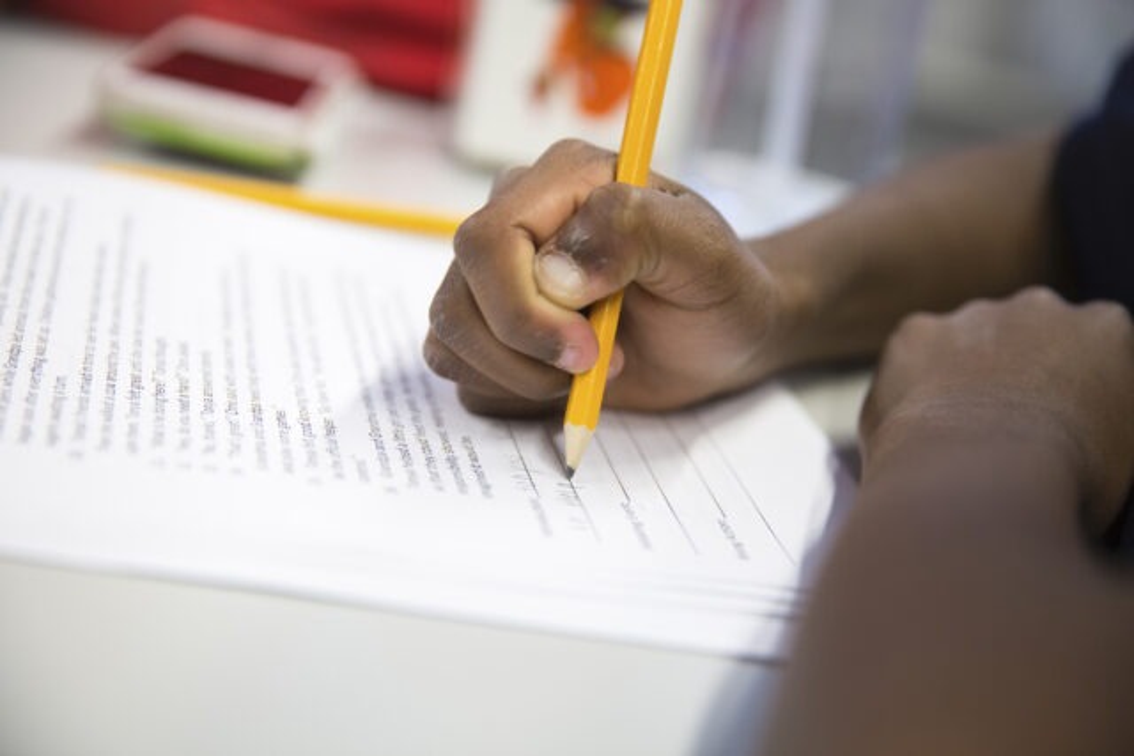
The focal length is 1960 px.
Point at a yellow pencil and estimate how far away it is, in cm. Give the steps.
Pixel: (303, 199)
Edge pixels: (108, 167), (456, 227)
Apparent size = √((456 − 108)² + (227 − 167)²) = 353 px
True size ≈ 13.0 cm
Distance from the camera = focal length × true size ÷ apparent size = 1960 × 13.0 ÷ 353 = 72.2 cm
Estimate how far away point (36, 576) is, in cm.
47.5
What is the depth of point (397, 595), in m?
0.486
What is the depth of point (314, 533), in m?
0.499
